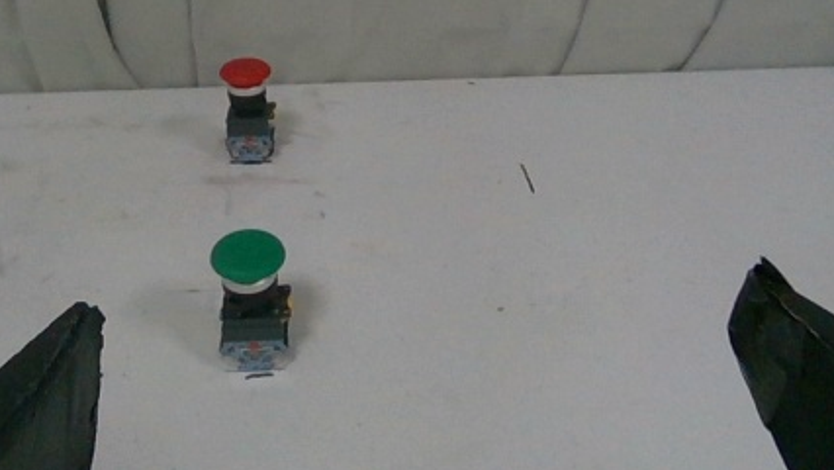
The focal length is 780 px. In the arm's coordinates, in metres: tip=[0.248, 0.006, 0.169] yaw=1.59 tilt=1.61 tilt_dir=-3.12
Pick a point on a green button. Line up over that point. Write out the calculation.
Green button: at (249, 257)
Where the gripper would land: below the picture
Error right in the picture ≈ -0.052 m
Error up in the picture ≈ 0.246 m
Picture right, in the arm's axes = (cos(yaw), sin(yaw)) = (cos(1.59), sin(1.59)) = (-0.019, 1.000)
Picture up, in the arm's axes = (-sin(yaw), cos(yaw)) = (-1.000, -0.019)
Move = error right · picture right + error up · picture up = -0.052 · (-0.019, 1.000) + 0.246 · (-1.000, -0.019) = (-0.245, -0.057) m
Target = tip + move = (0.248, 0.006) + (-0.245, -0.057) = (0.003, -0.051) m
Length of the move = √((-0.245)² + (-0.057)²) = 0.252 m
Lined up to begin with (within 0.02 m)? 0.252 ≥ 0.02, so no
